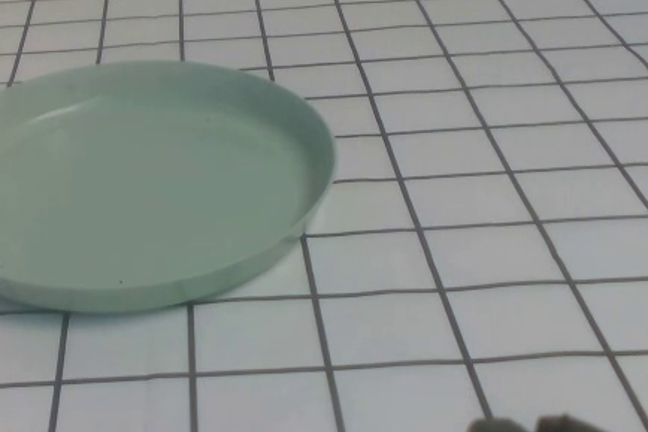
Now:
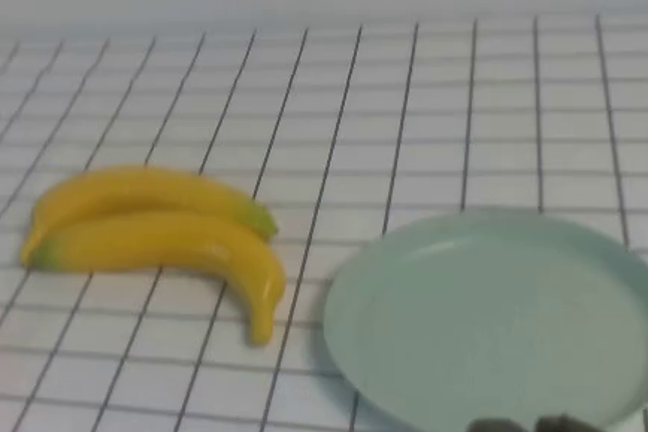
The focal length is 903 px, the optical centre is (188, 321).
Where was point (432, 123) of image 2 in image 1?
[65, 5]
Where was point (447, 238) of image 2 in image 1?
[76, 103]
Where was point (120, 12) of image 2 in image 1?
out of view
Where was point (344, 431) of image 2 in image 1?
out of view
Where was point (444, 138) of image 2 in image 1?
[78, 19]
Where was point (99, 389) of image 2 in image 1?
out of view
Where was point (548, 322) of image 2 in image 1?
[192, 172]
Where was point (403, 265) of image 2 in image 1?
[24, 135]
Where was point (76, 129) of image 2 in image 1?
out of view
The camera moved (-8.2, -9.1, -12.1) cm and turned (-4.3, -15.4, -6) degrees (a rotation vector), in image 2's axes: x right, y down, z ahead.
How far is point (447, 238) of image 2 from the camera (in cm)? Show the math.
In image 1: (76, 103)
Lens distortion: small
Corrected for the turn = (76, 103) rotated by (4.3, 15.4, 6) degrees = (348, 30)
Shift in y = 30 − 238 = -208 px
Pixels from centre = 30 − 321 = -291 px
Depth = (focal length × move down − pixels from centre × move ahead) ÷ shift = (903 × (-9.1) − (-291) × (-12.1)) ÷ (-208) = (-8217.3 − 3521.1) ÷ (-208) = -11738.4 ÷ (-208) = 56.4 cm
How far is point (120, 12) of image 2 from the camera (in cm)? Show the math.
In image 1: out of view, so can't triangulate
Estimated depth ≈ 85.8 cm
